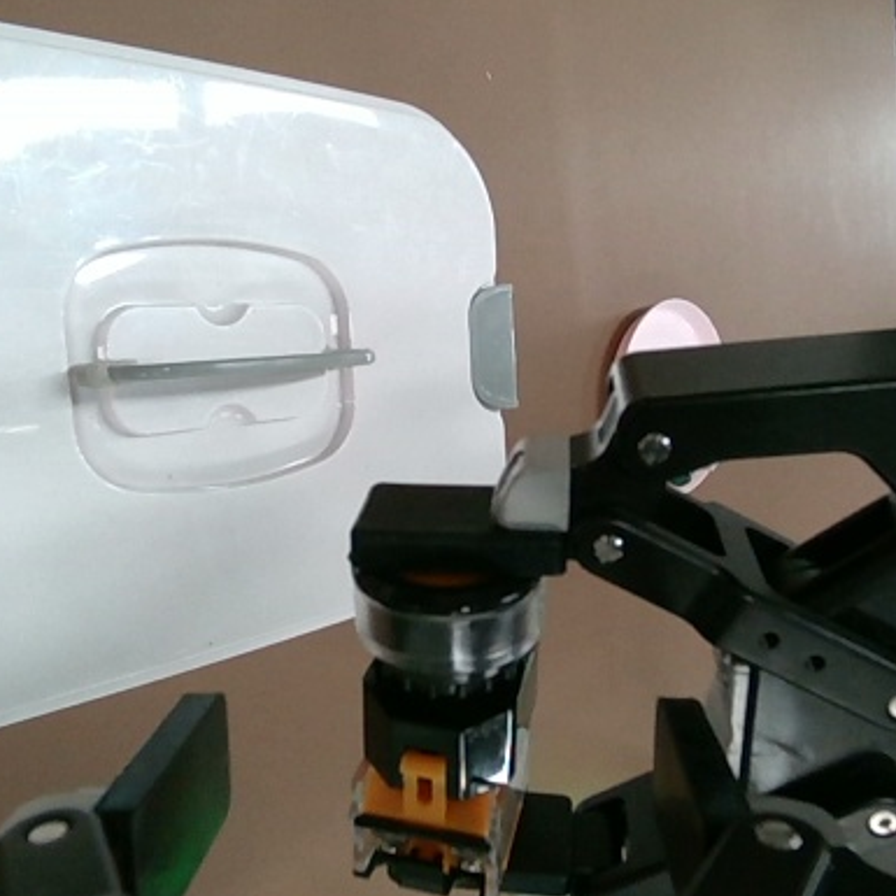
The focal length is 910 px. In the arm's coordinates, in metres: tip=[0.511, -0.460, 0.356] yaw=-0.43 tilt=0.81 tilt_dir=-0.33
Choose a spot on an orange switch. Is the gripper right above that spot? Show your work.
Orange switch: at (436, 717)
Spot straight below the gripper: (439, 760)
Gap right in the image ≈ -0.010 m
Gap up in the image ≈ 0.013 m
Image right, in the arm's axes = (cos(yaw), sin(yaw)) = (cos(-0.43), sin(-0.43)) = (0.909, -0.417)
Image up, in the arm's axes = (-sin(yaw), cos(yaw)) = (0.417, 0.909)
Move = gap right × image right + gap up × image up = -0.010 × (0.909, -0.417) + 0.013 × (0.417, 0.909) = (-0.004, 0.016) m
New position = tip + move = (0.511, -0.460) + (-0.004, 0.016) = (0.507, -0.444) m
Distance to move = √((-0.004)² + 0.016²) = 0.016 m
Lined up (within 0.02 m)? 0.016 < 0.02, so yes
